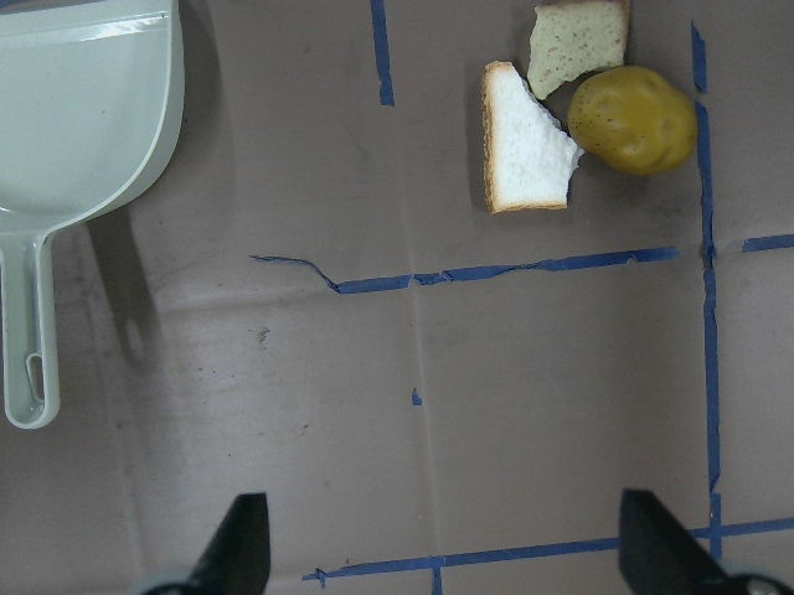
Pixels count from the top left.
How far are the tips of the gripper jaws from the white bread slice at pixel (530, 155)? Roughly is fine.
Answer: 32 centimetres
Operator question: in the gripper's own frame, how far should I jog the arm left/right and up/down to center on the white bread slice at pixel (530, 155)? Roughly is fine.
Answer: 8 centimetres to the right / 13 centimetres up
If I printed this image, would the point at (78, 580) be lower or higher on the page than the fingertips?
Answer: lower
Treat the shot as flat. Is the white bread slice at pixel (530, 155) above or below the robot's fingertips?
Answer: above
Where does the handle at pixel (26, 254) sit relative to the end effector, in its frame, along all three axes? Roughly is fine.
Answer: 26 centimetres to the left / 6 centimetres up / 24 centimetres forward
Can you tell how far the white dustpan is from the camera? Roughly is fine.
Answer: 43 centimetres
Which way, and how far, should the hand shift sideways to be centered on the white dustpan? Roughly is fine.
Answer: 24 centimetres to the left
